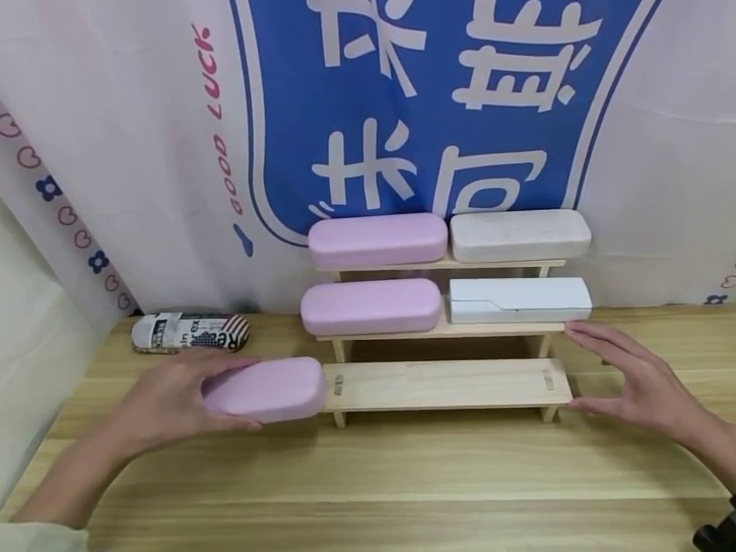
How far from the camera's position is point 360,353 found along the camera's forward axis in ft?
2.303

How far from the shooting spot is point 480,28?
383 mm

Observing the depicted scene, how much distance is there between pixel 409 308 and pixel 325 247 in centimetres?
12.1

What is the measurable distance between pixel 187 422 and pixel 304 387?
10.9 cm

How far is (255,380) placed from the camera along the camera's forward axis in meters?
0.519

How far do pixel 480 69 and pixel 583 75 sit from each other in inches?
4.49

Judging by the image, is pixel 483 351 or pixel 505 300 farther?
pixel 483 351

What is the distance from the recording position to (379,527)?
51.4 cm

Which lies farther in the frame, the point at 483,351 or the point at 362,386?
the point at 483,351

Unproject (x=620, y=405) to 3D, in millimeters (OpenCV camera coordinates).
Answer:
(267, 153, 501)

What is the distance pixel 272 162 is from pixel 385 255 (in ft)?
0.547

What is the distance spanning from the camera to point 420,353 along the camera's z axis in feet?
2.350

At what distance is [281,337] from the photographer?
74.0 cm

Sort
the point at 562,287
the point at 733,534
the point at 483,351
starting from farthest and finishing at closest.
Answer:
the point at 483,351, the point at 562,287, the point at 733,534

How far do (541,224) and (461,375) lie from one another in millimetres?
224

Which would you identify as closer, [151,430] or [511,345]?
[151,430]

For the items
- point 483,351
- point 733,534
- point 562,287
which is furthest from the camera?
point 483,351

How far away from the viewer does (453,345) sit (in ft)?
2.289

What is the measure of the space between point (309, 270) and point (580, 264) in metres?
0.363

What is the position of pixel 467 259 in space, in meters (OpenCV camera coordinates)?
(0.117, -0.022, 0.564)

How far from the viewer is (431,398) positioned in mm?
568

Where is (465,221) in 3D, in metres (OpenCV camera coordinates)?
(0.118, -0.073, 0.579)

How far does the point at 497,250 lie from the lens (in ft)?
1.814
